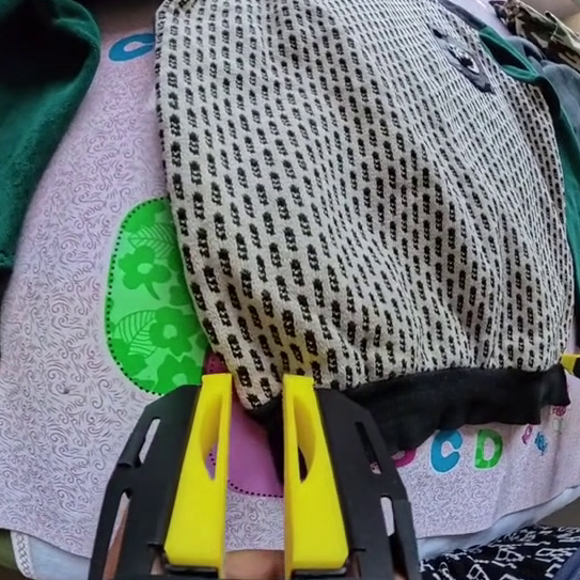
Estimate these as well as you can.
> Give the depth of the surface at (390, 424) relative to the camera. Roughly is fine. Spell it out.
One hundred eighty-one millimetres
> Check whether the surface at (13, 332) lies at a greater depth than the surface at (189, 425). Return a boolean.
True
> Range to the surface at (171, 350)? Roughly is fine. Spell it out.
One hundred fifty-eight millimetres
> I'd like the distance from the camera to the surface at (492, 414). Roughly is fine. Spell it out.
Two hundred thirty millimetres
